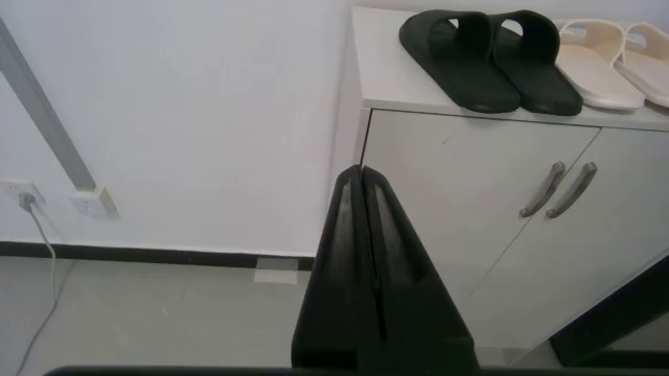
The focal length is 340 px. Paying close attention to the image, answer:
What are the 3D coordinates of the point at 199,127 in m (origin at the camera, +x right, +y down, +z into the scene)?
(-0.218, -0.104, 0.565)

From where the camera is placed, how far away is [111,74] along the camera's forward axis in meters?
0.501

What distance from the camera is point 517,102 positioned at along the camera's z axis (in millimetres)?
276

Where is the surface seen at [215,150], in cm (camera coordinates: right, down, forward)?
(-20.2, -7.0, 59.9)

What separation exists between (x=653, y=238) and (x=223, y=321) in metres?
0.763

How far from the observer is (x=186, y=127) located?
1.853ft

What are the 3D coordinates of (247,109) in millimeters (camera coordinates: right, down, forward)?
(-133, -130, 542)

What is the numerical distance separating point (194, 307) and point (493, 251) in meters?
0.648

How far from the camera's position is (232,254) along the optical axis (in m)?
0.810

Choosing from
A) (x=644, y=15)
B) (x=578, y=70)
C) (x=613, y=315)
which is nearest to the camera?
(x=578, y=70)

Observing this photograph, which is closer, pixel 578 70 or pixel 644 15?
pixel 578 70

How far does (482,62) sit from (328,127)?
11.32 inches

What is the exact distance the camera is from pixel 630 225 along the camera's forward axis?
0.395 m

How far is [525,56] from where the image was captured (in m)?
0.334

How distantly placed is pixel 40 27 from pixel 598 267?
82.0 centimetres

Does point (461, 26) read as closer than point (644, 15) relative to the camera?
Yes

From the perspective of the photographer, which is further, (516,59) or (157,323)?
(157,323)

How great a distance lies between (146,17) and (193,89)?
0.108 m

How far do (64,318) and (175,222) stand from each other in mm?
314

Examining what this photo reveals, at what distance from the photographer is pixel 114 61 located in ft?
1.595

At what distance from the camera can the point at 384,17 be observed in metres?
0.414

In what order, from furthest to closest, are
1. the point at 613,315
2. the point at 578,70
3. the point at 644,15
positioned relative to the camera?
the point at 613,315
the point at 644,15
the point at 578,70

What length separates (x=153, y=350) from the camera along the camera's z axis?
710 mm
